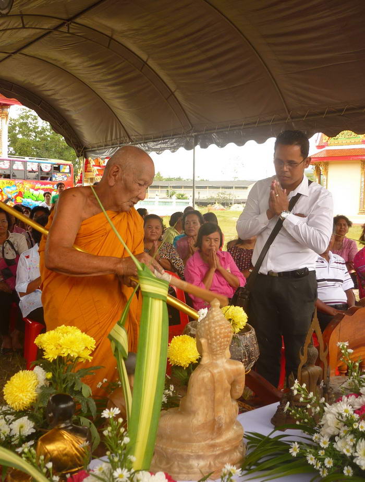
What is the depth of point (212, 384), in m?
0.936
